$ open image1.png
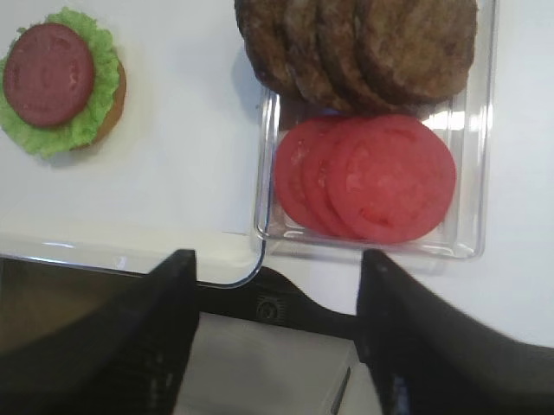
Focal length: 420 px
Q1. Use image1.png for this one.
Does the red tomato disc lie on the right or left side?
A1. right

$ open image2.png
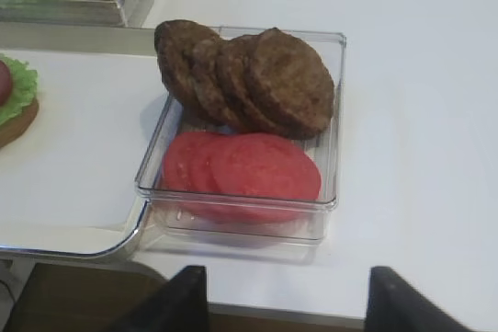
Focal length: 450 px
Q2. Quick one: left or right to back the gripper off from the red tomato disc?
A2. right

